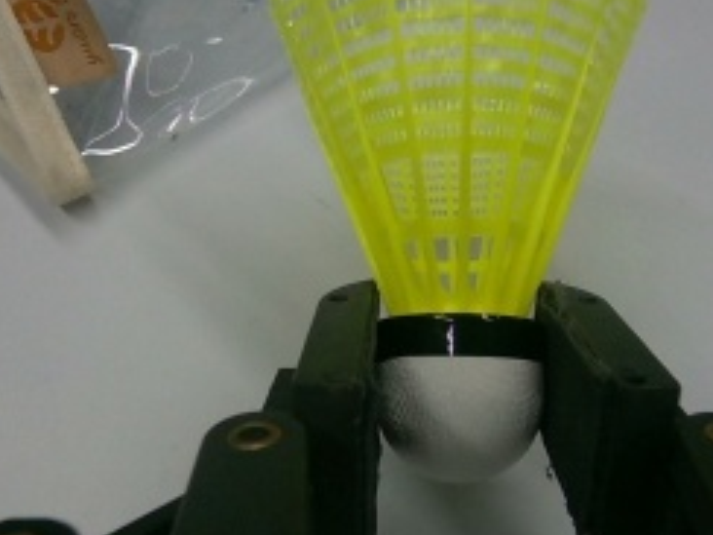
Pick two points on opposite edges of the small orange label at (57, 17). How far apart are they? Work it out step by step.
True size ≈ 1.7 cm
Edge pixels: (24, 35), (86, 3)
Size in pixels = √((86 − 24)² + (35 − 3)²) = 70 px
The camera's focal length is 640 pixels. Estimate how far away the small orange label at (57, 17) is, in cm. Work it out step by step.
Distance from the camera = focal length × true size / size in pixels = 640 × 1.7 / 70 = 15.5 cm
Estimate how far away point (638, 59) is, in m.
0.186
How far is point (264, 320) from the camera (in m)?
0.144
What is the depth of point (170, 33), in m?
0.191
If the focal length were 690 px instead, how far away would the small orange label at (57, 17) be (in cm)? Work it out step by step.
Distance from the camera = focal length × true size / size in pixels = 690 × 1.7 / 70 = 16.8 cm
